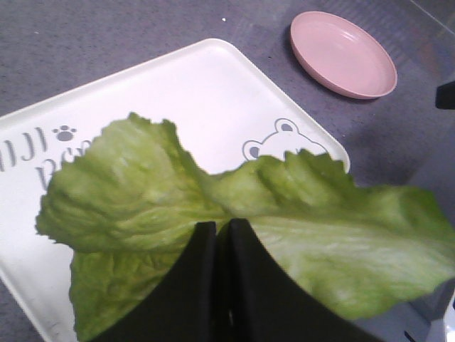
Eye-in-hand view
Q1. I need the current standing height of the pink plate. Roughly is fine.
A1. Approximately 3 cm

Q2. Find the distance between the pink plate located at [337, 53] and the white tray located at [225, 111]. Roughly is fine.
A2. Approximately 28 cm

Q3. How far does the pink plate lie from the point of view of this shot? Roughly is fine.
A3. Approximately 60 cm

